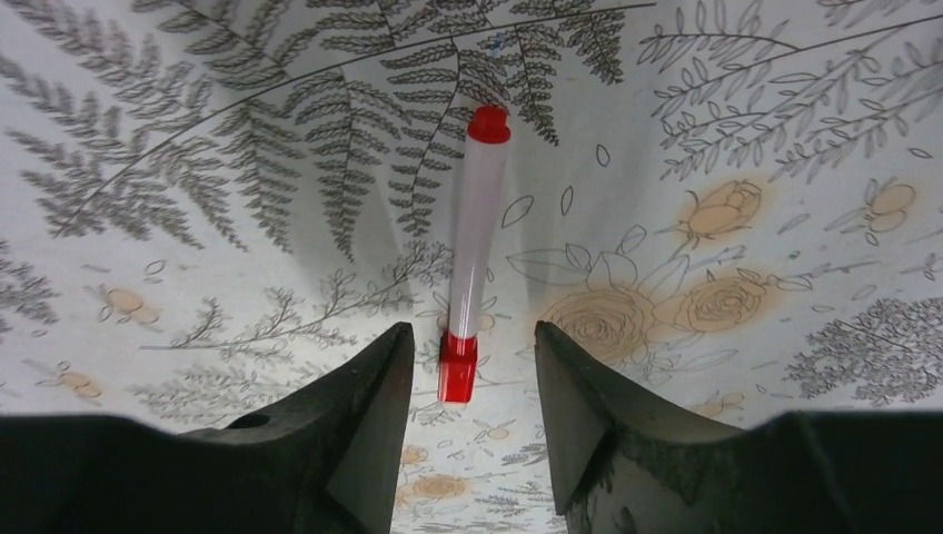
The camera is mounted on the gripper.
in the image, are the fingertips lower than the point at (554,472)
no
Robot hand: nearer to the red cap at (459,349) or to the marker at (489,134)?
the red cap
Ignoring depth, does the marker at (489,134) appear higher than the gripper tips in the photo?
yes
